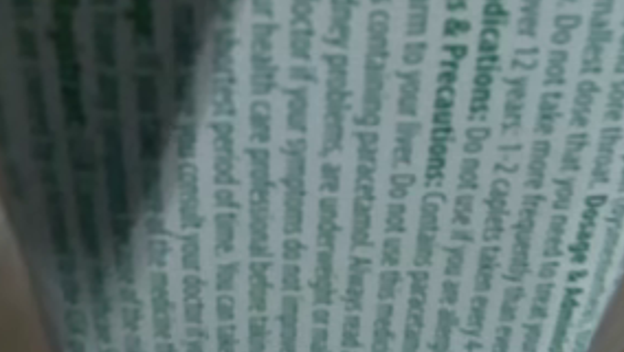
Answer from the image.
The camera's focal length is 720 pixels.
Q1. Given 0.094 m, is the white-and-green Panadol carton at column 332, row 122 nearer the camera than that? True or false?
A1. True.

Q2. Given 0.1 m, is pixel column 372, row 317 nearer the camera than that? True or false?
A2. True.

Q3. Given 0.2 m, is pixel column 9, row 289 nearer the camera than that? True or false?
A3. False.

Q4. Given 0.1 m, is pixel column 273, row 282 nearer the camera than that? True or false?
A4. True.

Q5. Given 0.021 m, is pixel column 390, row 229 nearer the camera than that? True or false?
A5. False.

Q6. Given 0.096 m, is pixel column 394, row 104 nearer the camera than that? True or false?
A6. True.

